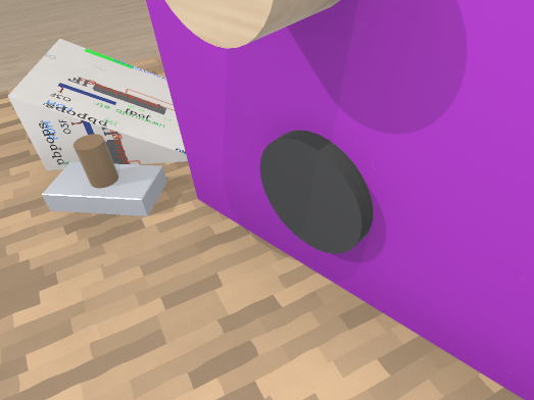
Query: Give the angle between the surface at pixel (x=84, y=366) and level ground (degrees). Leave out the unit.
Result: 0
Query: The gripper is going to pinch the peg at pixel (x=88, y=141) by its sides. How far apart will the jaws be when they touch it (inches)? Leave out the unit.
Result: 0.6
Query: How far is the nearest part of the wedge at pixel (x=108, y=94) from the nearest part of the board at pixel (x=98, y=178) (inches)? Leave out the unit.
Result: 0.4
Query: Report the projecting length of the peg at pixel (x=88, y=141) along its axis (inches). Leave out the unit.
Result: 1.0
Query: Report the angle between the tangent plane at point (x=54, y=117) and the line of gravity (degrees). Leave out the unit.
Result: 1
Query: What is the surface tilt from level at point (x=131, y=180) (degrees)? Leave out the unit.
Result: 0
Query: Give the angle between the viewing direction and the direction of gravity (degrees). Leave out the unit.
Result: 51
